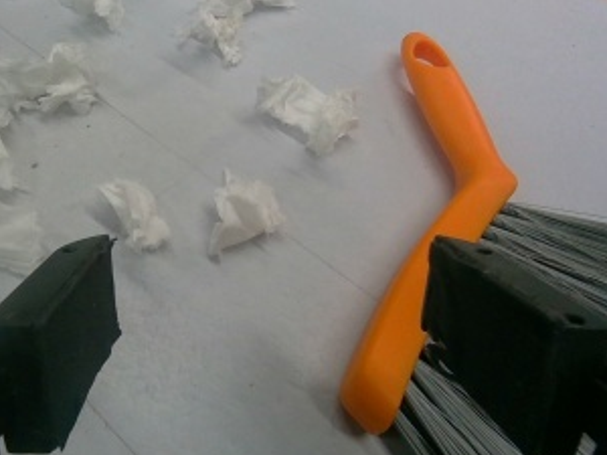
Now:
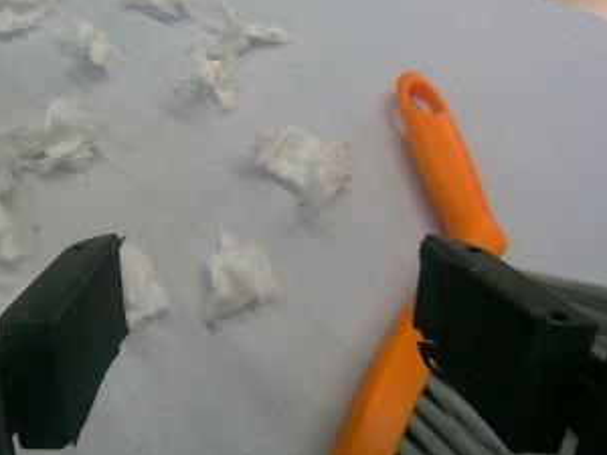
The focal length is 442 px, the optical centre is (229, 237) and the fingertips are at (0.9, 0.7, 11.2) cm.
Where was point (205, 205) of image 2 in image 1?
[209, 147]
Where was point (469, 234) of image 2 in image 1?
[478, 174]
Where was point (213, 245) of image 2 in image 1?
[217, 184]
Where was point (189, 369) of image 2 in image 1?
[191, 299]
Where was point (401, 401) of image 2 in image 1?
[404, 352]
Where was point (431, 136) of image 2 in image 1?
[438, 87]
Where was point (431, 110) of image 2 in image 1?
[437, 64]
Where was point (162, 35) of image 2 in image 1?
out of view
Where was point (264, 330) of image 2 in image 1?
[270, 264]
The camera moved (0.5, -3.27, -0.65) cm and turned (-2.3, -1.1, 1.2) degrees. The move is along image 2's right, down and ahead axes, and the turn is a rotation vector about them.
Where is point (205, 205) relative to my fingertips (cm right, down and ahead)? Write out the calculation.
Same point in image 1: (209, 147)
Lens distortion: small
With the camera's turn undone = (209, 147) rotated by (2.3, 1.1, -1.2) degrees = (215, 129)
Disparity in y = 129 - 205 = -76 px
Pixels from centre = 129 - 237 = -108 px
Depth = (focal length · move down - pixels from centre · move ahead) / disparity = (442 · (-3.27) - (-108) · (-0.65)) / (-76) = (-1445.34 - 70.2) / (-76) = -1515.54 / (-76) = 19.9 cm
Right of the camera = (x - centre x) · depth / focal length = (205 - 229) · 19.9 / 442 = -1.1 cm
Down from the camera = (y - centre y) · depth / focal length = (205 - 237) · 19.9 / 442 = -1.4 cm
Offset = (right, down, depth) - fingertips = (-1.1, -1.4, 19.9) - (0.9, 0.7, 11.2) = (-2.0, -2.1, 8.7) cm
Would closing now pinch that exact spot? no
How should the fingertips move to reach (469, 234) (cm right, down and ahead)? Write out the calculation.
Same point in image 1: (478, 174)
Lens distortion: small
With the camera's turn undone = (478, 174) rotated by (2.3, 1.1, -1.2) degrees = (489, 150)
Disparity in y = 150 - 234 = -84 px
Pixels from centre = 150 - 237 = -87 px
Depth = (focal length · move down - pixels from centre · move ahead) / disparity = (442 · (-3.27) - (-87) · (-0.65)) / (-84) = (-1445.34 - 56.55) / (-84) = -1501.89 / (-84) = 17.9 cm
Right of the camera = (x - centre x) · depth / focal length = (469 - 229) · 17.9 / 442 = 9.7 cm
Down from the camera = (y - centre y) · depth / focal length = (234 - 237) · 17.9 / 442 = -0.1 cm
Offset = (right, down, depth) - fingertips = (9.7, -0.1, 17.9) - (0.9, 0.7, 11.2) = (8.8, -0.8, 6.7) cm
Would closing now pinch that exact spot? no
